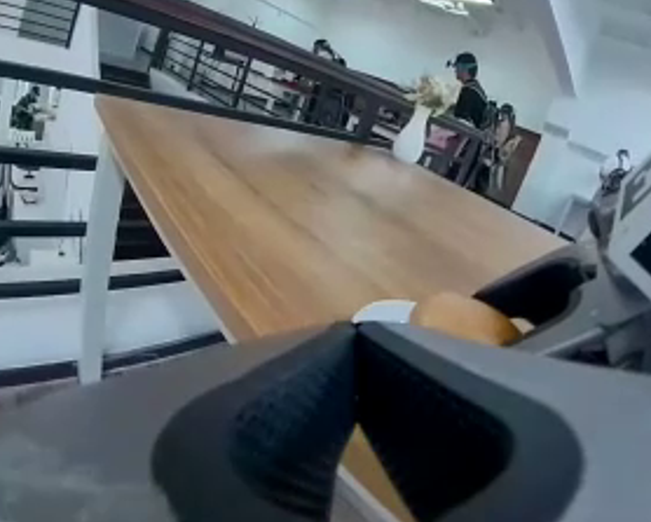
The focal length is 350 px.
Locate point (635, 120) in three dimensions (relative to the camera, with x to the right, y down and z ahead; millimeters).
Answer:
(4287, -1585, 3606)

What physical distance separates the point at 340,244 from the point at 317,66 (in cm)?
73.1

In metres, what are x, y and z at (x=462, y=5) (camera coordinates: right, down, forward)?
(2.073, -3.636, 4.035)

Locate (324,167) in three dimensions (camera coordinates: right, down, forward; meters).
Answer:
(-0.003, -0.187, 0.700)

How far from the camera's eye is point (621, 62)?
3497 mm

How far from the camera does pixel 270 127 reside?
84.7 cm

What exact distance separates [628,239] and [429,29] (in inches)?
225.89

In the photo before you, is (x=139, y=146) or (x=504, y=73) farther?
(x=504, y=73)

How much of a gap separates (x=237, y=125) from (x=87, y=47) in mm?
4506

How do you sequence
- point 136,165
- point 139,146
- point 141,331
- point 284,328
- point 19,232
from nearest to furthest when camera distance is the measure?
point 284,328 < point 136,165 < point 139,146 < point 19,232 < point 141,331

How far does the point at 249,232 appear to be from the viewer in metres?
0.360

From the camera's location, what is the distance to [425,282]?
40.6 centimetres

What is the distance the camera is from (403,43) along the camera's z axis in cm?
463.6

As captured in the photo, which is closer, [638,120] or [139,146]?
[139,146]

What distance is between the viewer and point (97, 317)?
2.601ft

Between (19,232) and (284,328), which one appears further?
(19,232)

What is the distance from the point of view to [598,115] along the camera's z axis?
3887 mm

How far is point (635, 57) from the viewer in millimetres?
3366

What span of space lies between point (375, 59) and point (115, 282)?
522.7 centimetres

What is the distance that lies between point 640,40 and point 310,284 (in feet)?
19.916

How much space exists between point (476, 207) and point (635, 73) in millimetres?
5170

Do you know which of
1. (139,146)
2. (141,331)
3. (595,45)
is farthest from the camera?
(595,45)

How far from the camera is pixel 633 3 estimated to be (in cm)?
261.8
